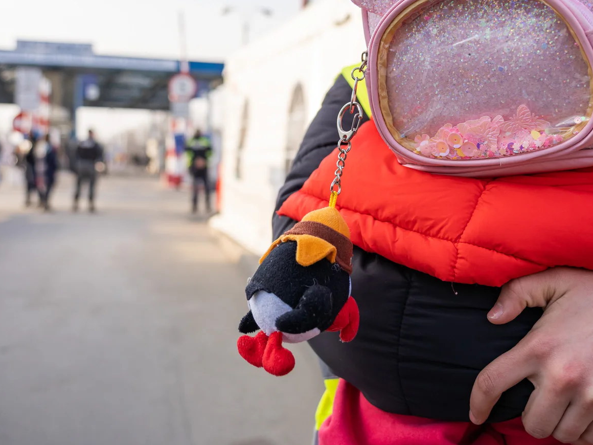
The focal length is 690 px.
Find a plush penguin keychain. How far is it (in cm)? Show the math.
Pixel: (304, 273)
Edge pixels: (271, 372), (365, 57)
Size in the image = √((365 - 271)² + (372 - 57)²) = 329 px
Actual size ≈ 18.4 cm
Distance from the camera = focal length × actual size / size in the image = 690 × 18.4 / 329 = 38.6 cm
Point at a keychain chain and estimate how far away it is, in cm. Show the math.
Pixel: (350, 131)
Edge pixels: (332, 207), (363, 51)
Size in the image = √((363 - 332)² + (207 - 51)²) = 159 px
Actual size ≈ 10.9 cm
Distance from the camera = focal length × actual size / size in the image = 690 × 10.9 / 159 = 47.3 cm
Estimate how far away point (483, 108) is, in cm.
42.8
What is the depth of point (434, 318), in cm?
43.3
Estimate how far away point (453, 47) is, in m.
0.428
